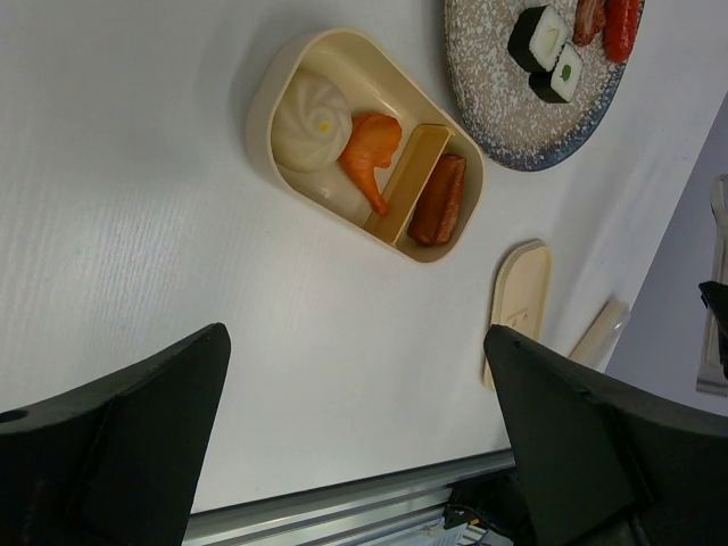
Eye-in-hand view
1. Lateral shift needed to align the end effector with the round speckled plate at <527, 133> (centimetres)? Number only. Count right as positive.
+15.3
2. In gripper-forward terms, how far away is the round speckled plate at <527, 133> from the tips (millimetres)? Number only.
295
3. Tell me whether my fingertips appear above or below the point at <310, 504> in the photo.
above
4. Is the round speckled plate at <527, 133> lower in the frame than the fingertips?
no
